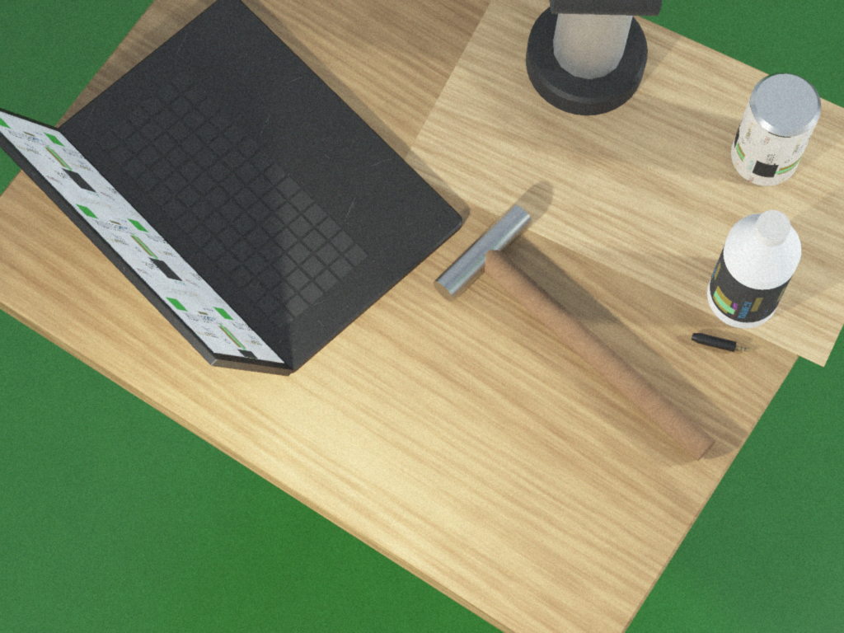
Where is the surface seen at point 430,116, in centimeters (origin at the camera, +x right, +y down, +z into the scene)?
(0.8, -19.5, 231.3)

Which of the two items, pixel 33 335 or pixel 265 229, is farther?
pixel 33 335

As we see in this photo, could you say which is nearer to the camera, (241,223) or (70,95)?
(241,223)

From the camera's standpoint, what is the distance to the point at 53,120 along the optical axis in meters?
3.249

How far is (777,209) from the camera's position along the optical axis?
7.516 ft

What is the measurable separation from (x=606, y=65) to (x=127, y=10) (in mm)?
1208

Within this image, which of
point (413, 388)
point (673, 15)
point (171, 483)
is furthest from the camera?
point (673, 15)

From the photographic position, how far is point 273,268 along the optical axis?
223.8cm

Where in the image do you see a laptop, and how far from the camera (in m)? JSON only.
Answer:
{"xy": [236, 193], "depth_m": 2.264}

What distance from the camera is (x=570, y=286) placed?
7.399ft

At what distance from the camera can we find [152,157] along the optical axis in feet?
7.458

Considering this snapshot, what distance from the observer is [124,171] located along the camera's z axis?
7.440 ft

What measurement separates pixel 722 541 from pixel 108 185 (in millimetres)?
1154

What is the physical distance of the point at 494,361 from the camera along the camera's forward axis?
2.226 m

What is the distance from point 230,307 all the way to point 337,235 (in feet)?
0.409

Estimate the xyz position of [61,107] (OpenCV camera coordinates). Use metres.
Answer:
(-0.494, -0.287, 3.257)

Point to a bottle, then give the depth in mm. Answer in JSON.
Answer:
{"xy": [754, 269], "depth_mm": 2130}

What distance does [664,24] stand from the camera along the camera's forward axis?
10.942ft

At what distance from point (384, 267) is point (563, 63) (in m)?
0.266
